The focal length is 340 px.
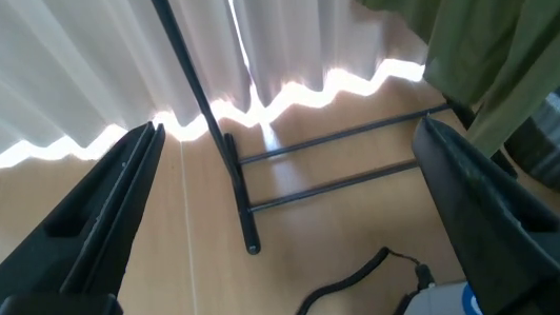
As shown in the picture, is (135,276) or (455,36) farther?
(135,276)

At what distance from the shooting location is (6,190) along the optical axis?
1.136 meters

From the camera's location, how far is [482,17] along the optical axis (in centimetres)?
57.6

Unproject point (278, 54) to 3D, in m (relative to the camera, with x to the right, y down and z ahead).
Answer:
(-0.008, -0.313, 1.024)

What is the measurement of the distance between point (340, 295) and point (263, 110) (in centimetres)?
62.8

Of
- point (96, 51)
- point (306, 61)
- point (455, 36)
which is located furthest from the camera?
point (306, 61)

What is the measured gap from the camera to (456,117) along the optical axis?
3.640 ft

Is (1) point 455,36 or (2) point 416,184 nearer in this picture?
(1) point 455,36

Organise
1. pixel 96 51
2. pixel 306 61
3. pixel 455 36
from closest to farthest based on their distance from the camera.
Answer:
pixel 455 36, pixel 96 51, pixel 306 61

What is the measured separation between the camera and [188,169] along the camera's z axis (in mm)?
1138

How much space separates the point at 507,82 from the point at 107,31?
860 mm

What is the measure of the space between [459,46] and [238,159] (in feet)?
2.336

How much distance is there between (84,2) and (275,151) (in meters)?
0.666

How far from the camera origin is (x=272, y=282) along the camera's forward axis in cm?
94.5

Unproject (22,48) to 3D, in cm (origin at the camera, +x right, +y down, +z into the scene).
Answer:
(-63.5, -26.7, 78.9)

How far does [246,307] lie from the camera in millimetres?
921

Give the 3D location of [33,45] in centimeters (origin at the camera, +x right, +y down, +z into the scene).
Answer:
(-61.2, -27.6, 79.5)

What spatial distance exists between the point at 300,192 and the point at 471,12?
2.106 feet

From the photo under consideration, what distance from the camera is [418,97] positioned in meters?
1.167

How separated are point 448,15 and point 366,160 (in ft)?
1.778

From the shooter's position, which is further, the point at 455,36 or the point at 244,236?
the point at 244,236

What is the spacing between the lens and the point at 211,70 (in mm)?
1024

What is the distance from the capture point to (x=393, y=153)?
3.569ft
